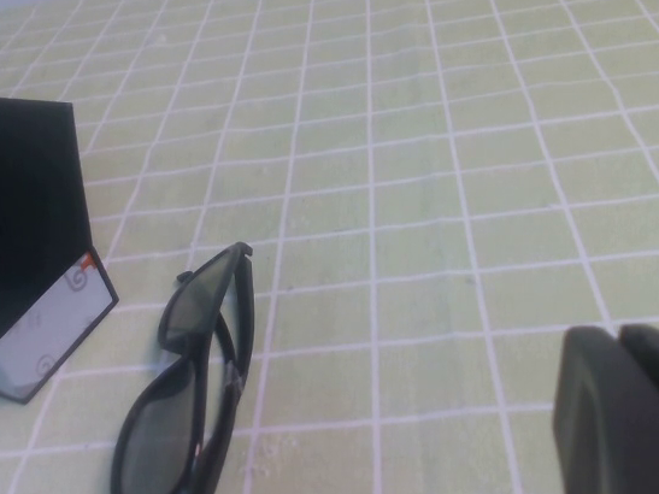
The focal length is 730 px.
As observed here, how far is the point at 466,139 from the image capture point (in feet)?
1.439

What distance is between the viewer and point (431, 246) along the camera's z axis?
1.212 ft

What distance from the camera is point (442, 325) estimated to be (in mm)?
327

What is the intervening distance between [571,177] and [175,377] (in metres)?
0.228

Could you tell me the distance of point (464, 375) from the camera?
30.3cm

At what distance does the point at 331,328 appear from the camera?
0.339 meters

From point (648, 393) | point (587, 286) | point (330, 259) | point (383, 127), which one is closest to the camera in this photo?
point (648, 393)

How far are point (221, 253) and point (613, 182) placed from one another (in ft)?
0.683

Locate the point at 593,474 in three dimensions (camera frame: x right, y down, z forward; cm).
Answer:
(2.5, 2.1, 6.9)

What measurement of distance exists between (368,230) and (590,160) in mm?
128

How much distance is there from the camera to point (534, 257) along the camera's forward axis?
0.350 meters

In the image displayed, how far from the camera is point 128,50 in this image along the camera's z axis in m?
0.646

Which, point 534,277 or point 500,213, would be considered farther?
point 500,213

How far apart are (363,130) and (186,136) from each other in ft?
0.415

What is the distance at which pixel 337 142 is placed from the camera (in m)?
0.463

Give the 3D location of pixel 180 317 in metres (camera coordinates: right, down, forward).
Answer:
(-0.073, 0.034, 0.357)

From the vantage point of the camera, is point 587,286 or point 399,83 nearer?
point 587,286

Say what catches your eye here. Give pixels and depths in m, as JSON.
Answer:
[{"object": "case", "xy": [16, 235], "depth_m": 0.357}]
